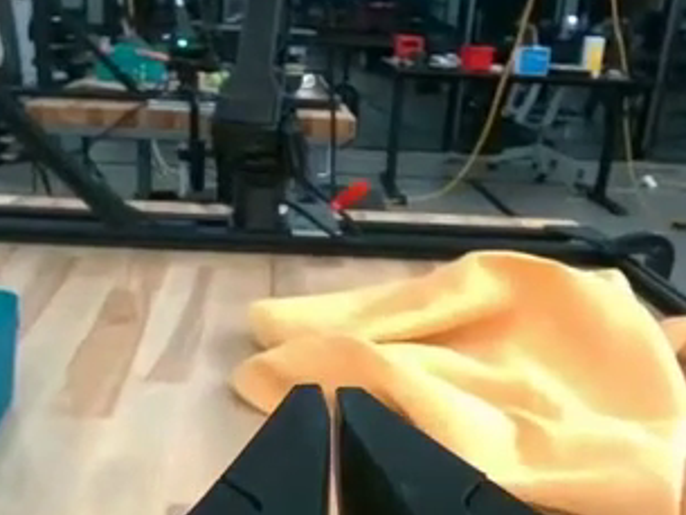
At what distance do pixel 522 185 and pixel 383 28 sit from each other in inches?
52.56

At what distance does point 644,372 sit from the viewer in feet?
1.552

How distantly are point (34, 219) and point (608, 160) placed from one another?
14.133 feet

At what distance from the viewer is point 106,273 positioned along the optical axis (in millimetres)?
666

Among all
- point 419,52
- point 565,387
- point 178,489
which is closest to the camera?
point 178,489

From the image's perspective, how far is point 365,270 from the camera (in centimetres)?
72.9

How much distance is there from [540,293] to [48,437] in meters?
0.345

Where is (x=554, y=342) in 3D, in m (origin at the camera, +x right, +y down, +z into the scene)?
(0.144, 0.059, 0.516)

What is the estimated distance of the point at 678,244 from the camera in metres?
3.892

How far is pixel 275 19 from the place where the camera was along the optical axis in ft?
2.306

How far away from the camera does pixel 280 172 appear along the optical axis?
2.439 feet

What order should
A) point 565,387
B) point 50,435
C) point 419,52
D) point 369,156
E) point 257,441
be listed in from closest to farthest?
point 257,441
point 50,435
point 565,387
point 419,52
point 369,156

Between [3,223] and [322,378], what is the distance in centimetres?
46.0

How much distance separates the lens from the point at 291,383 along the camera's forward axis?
45.1 centimetres

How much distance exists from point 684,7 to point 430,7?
5.246ft

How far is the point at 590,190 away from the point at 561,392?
454.2 cm

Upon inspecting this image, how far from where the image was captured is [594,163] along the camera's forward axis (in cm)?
500.9

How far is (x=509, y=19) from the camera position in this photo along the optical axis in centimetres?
455.5

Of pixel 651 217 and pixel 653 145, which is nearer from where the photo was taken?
pixel 651 217

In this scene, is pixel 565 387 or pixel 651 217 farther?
pixel 651 217

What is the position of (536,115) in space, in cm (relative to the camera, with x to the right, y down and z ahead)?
(120.3, -88.8, 478.9)

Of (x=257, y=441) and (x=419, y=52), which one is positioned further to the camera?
(x=419, y=52)

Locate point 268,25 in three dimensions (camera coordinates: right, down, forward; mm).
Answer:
(-72, -220, 704)
